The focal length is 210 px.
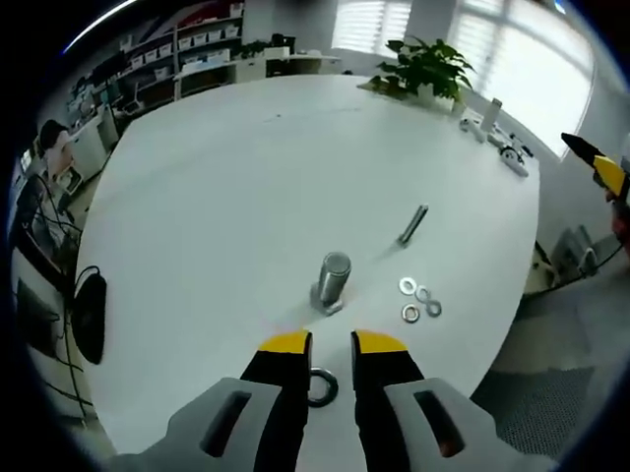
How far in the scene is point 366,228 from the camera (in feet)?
0.803

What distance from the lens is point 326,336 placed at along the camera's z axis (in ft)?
0.547

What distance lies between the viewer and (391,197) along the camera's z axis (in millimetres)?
287

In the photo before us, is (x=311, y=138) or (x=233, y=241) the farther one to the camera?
(x=311, y=138)

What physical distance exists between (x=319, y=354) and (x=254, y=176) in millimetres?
246

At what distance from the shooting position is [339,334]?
169 mm

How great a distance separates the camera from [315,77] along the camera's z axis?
0.838 m

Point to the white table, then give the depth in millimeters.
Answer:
(246, 197), 252 millimeters

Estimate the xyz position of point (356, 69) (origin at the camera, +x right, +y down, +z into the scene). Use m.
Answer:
(0.482, -2.993, 2.709)

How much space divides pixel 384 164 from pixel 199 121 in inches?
18.94

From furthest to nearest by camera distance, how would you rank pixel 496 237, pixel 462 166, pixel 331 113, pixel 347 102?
1. pixel 347 102
2. pixel 331 113
3. pixel 462 166
4. pixel 496 237

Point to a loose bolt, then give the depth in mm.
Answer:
(412, 224), 209 mm

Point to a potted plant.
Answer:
(423, 69)

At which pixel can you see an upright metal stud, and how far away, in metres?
[333, 280], 0.138 metres

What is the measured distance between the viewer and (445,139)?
0.508 meters

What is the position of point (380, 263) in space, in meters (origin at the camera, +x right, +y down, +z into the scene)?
(0.055, 0.025, 0.218)

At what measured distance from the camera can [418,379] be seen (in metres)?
0.059

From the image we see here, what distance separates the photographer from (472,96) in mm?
1469

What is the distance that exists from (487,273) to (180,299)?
0.377 metres

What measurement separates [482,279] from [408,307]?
0.132m

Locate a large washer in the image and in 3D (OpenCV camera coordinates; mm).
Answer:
[321, 386], at (-6, 120, 139)

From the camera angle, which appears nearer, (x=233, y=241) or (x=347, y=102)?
(x=233, y=241)
